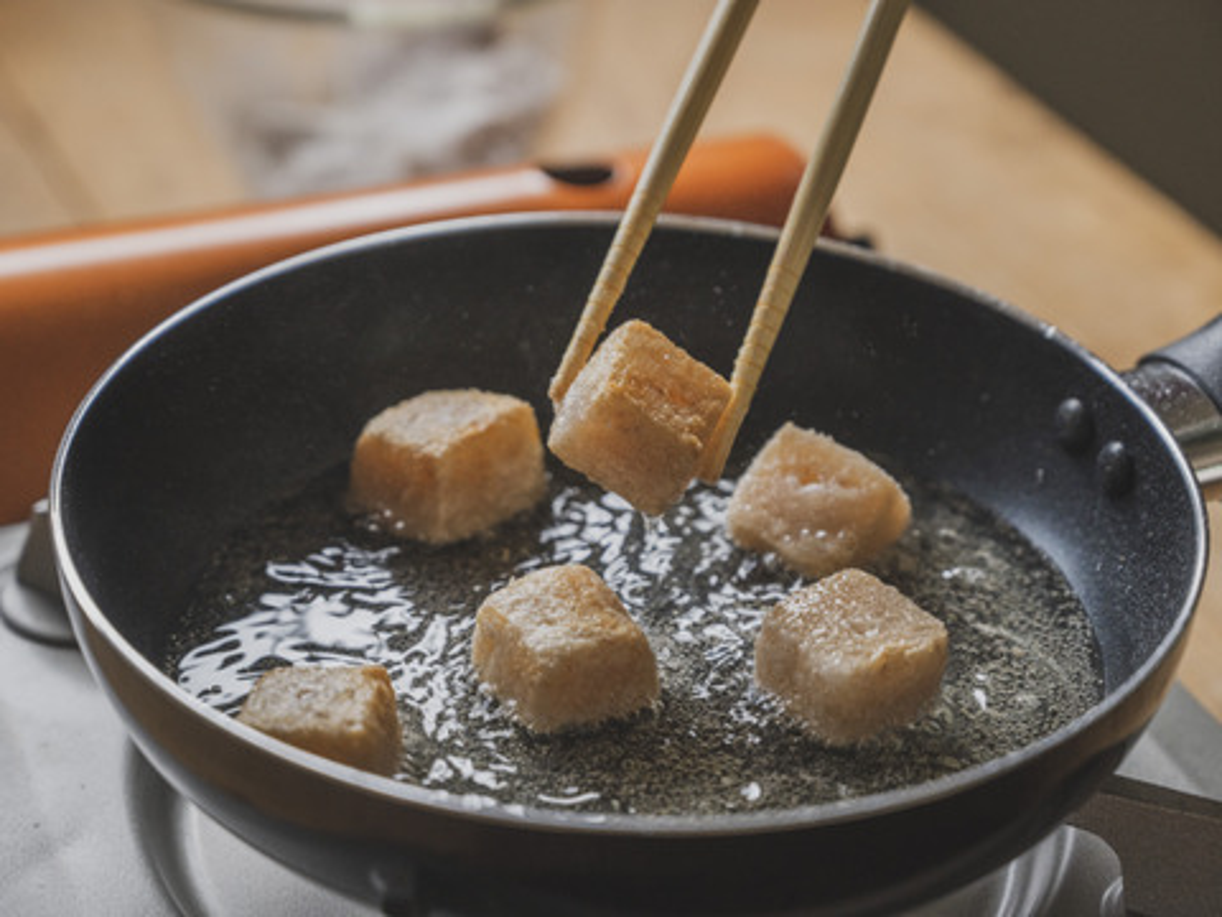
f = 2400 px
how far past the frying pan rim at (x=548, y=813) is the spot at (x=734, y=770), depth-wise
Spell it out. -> Nine centimetres.
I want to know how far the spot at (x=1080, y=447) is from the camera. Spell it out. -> Sixty-three centimetres.
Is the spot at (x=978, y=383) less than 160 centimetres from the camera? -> Yes.
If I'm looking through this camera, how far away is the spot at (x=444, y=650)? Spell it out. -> Fifty-eight centimetres.
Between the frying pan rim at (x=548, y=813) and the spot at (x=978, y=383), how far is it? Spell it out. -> Twenty-five centimetres.
